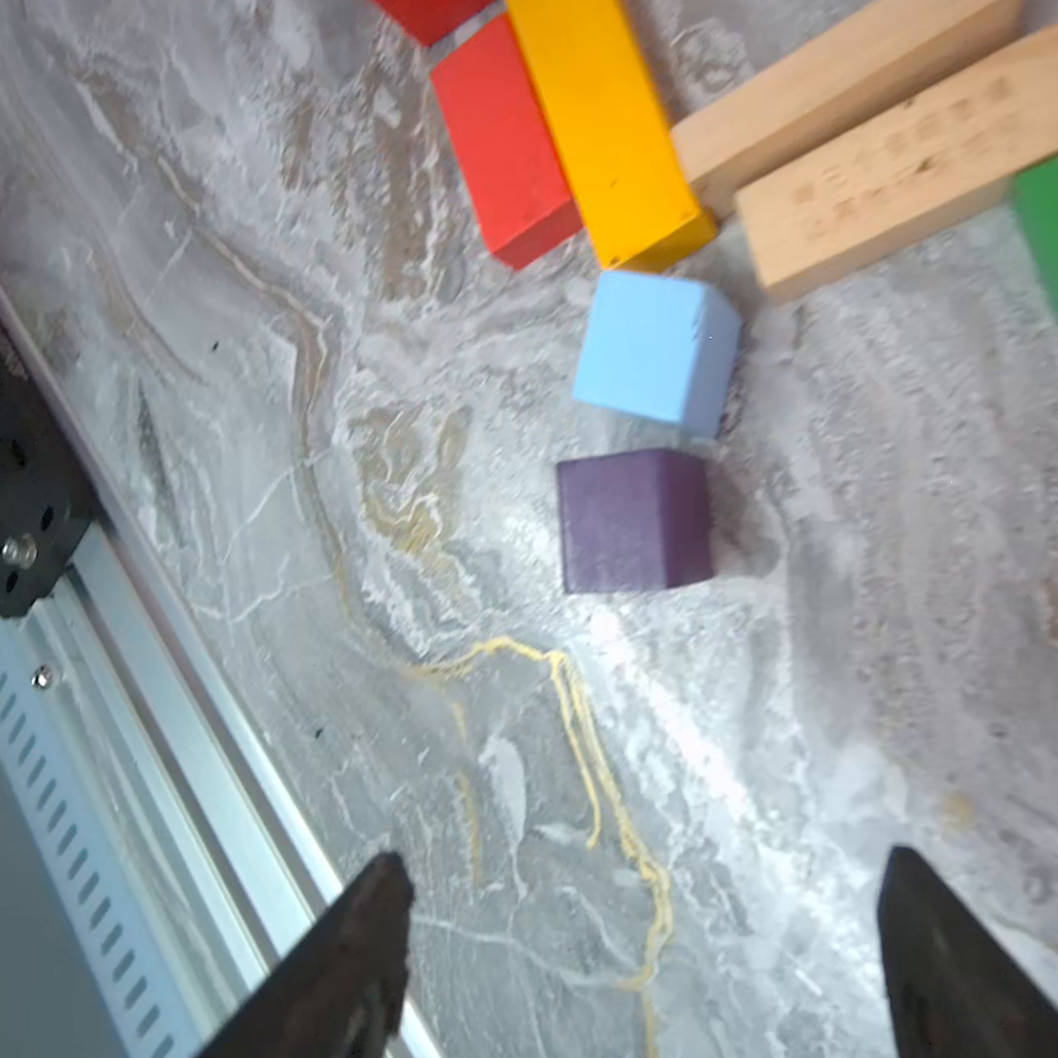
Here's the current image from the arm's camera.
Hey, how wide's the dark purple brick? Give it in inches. 1.5
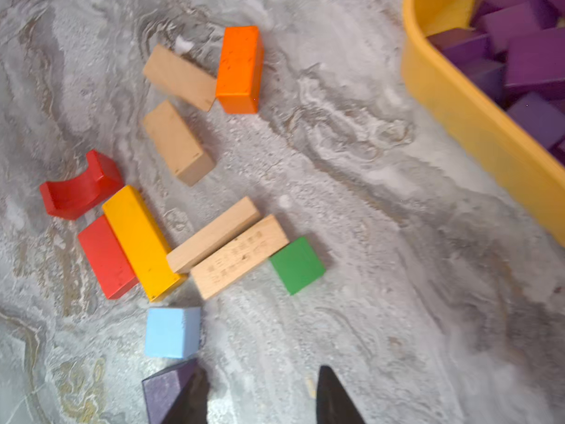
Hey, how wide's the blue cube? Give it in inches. 1.5
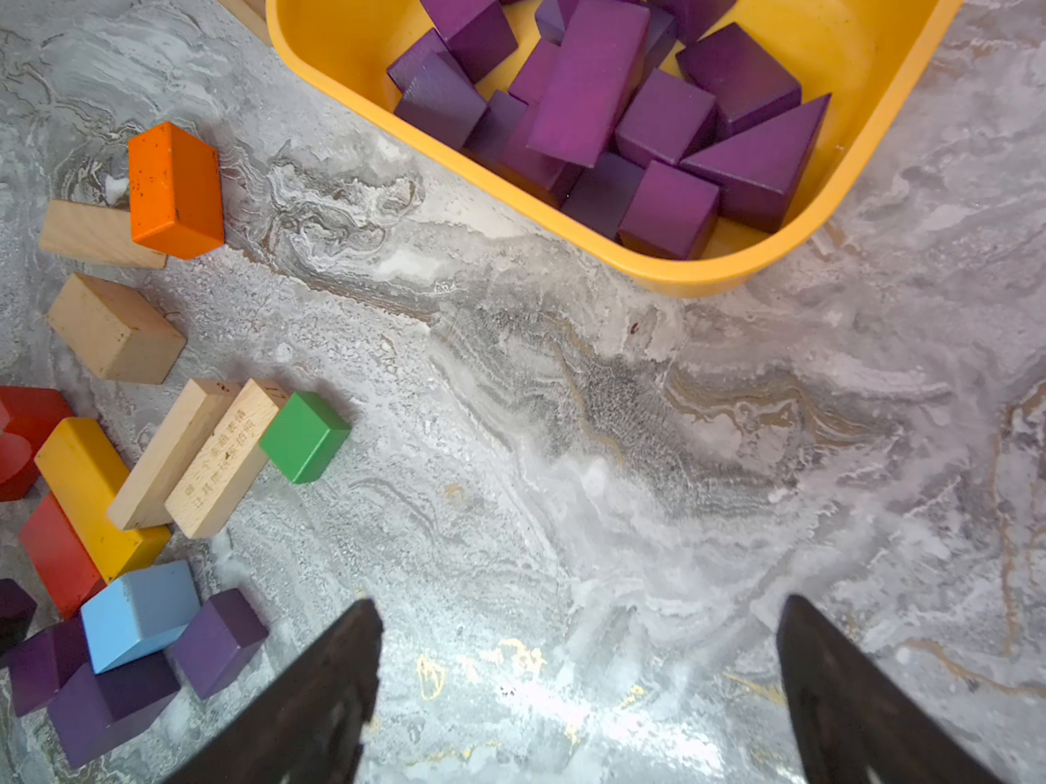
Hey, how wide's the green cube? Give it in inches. 1.3
